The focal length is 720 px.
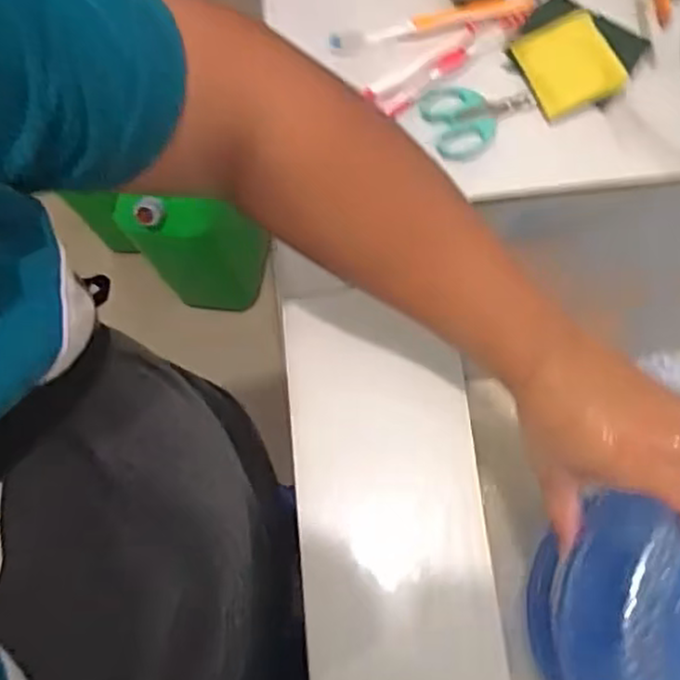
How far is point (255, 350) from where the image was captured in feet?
4.790

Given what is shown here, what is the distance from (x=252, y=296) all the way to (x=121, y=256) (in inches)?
10.38

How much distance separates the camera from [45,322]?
0.298m

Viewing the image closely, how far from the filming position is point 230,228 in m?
1.226

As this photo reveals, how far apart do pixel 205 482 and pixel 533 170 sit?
0.350 meters

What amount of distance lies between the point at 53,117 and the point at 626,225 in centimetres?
44.3

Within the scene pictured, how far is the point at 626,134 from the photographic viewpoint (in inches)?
22.39

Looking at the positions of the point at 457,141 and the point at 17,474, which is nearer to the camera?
the point at 17,474

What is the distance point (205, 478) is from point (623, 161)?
1.330 ft

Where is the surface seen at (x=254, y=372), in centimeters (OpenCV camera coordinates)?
(-16.4, 6.4, 144.8)

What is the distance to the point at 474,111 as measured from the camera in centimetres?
57.9

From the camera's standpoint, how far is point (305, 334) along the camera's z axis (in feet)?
1.778

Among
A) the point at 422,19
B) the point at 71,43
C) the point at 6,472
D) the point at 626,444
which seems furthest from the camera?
the point at 422,19

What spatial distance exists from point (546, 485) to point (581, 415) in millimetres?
54

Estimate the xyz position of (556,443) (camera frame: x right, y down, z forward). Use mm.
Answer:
(125, 59, 401)

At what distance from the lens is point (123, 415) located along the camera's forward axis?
1.258 ft

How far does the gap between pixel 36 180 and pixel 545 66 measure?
1.441 ft

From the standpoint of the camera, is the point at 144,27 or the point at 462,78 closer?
the point at 144,27

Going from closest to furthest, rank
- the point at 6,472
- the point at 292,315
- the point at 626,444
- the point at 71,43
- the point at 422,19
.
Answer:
the point at 71,43, the point at 6,472, the point at 626,444, the point at 292,315, the point at 422,19

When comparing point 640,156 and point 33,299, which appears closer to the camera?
point 33,299

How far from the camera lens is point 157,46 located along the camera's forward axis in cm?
29.4

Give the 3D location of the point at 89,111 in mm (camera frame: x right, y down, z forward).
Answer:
(-93, -86, 282)

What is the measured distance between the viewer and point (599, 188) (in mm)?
558
